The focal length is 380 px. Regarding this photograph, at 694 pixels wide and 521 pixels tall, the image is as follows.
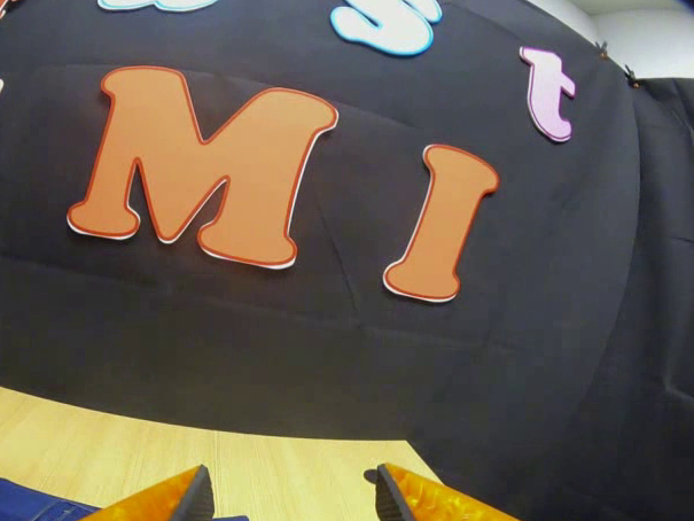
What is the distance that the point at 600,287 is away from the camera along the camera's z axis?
75.3cm

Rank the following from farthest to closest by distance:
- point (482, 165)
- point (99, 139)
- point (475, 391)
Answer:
point (475, 391)
point (482, 165)
point (99, 139)

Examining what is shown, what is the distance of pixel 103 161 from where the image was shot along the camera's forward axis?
39.9 cm

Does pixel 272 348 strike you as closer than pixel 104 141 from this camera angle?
No

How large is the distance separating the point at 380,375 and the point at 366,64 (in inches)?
23.07

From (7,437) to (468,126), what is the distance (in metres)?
0.941

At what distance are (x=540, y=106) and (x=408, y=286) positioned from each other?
505 mm

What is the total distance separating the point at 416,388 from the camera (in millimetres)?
662

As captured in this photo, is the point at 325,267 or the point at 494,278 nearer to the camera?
the point at 325,267

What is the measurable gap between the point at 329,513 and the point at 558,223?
2.378 ft

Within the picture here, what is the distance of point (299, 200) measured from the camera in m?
0.498

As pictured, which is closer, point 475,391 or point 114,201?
point 114,201

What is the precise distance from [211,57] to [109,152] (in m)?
0.203

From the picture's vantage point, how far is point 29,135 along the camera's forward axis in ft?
1.152

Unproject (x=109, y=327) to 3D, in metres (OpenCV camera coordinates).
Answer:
(-0.358, 0.106, 0.463)

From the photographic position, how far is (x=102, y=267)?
437 mm

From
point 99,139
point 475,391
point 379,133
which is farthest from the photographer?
point 475,391

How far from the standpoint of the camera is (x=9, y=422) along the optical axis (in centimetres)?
35.1

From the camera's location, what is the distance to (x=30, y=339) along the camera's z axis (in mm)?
424

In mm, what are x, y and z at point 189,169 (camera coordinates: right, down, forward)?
(-199, -143, 438)

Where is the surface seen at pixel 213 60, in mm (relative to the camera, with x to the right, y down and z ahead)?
(-164, -324, 414)

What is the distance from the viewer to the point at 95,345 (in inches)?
18.25

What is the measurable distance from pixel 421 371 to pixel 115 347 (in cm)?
54.1
